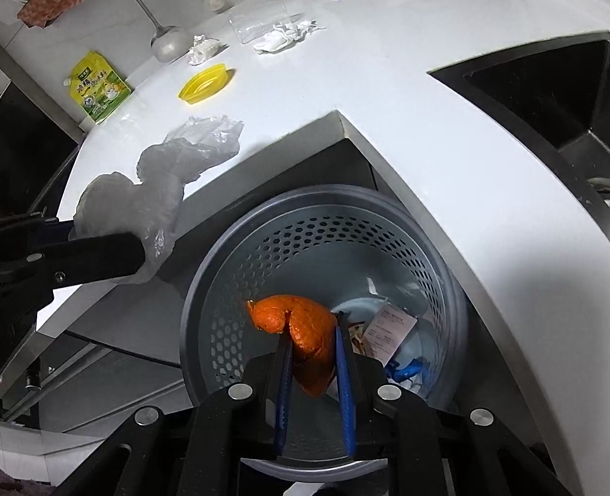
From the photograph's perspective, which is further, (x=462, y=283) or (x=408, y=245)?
(x=408, y=245)

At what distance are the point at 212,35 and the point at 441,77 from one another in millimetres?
610

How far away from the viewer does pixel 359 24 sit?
1.097 ft

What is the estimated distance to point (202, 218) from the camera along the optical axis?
0.957 feet

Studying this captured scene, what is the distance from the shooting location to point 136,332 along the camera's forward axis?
43.5 cm

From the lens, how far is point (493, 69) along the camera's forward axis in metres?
0.22

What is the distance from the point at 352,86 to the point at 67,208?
0.51 metres

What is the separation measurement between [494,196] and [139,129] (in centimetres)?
49.9

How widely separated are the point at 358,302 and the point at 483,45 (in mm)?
418

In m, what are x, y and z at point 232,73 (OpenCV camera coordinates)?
(-0.106, -0.255, 0.378)

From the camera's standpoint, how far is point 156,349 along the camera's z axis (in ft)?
1.64

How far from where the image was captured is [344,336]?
0.11m

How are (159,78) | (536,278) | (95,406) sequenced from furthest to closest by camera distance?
(95,406), (159,78), (536,278)

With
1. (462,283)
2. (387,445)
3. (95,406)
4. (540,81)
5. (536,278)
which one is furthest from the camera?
(95,406)

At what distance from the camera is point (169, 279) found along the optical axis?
1.213 feet

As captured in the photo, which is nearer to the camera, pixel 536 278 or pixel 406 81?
pixel 536 278

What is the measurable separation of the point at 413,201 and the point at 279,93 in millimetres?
197

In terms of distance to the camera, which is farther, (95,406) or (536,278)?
(95,406)

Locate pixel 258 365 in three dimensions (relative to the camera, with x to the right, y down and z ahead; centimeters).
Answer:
(-1.5, 3.7, 9.1)

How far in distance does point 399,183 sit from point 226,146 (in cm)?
11.9

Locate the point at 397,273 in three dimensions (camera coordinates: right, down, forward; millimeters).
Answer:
(111, 30, 351)

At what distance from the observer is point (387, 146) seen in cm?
20.6

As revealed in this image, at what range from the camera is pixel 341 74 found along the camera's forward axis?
0.28 m
